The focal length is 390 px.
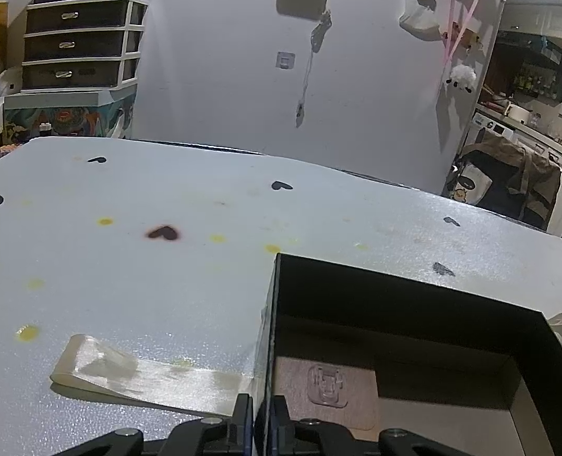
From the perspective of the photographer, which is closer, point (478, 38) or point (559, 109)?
point (478, 38)

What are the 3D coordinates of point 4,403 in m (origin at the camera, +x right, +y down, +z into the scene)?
(-0.154, 0.089, 0.159)

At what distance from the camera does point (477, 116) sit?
9.528 ft

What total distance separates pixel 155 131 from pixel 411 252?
1.08m

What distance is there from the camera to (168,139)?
1.28 metres

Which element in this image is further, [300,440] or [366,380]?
[366,380]

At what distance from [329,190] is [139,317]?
33.8 centimetres

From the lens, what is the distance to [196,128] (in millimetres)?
1270

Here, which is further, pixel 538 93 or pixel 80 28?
pixel 538 93

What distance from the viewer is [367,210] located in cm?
49.2

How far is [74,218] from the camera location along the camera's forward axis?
1.131 ft

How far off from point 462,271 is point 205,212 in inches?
11.40

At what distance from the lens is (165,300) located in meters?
0.27

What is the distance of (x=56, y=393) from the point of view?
176 mm

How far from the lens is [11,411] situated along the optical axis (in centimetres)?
15.7

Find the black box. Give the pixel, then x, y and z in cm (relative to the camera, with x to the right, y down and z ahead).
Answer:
(415, 298), at (8.3, 4.1, 22.8)

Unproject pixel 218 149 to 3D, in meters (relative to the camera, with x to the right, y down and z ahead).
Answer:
(-0.093, -0.124, 0.591)

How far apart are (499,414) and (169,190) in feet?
1.28

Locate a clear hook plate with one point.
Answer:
(327,384)
